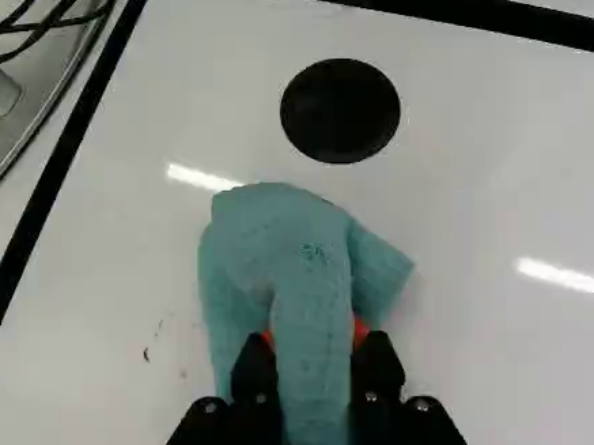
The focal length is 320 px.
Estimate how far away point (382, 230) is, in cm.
22.2
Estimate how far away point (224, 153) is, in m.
0.24
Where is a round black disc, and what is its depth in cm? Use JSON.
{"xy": [340, 110], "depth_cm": 24.1}
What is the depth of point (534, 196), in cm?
22.2
